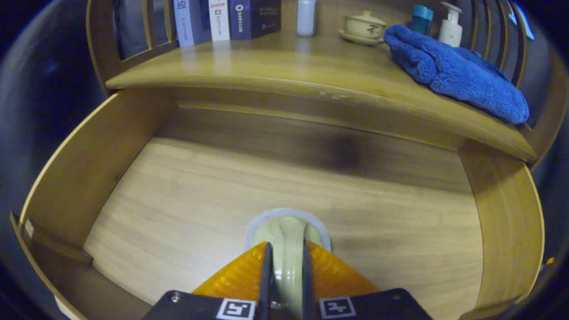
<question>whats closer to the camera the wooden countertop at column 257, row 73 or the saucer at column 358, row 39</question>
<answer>the wooden countertop</answer>
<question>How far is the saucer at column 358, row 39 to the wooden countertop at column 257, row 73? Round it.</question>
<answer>about 25 cm</answer>
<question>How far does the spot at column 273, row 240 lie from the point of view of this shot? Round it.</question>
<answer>about 14 cm</answer>
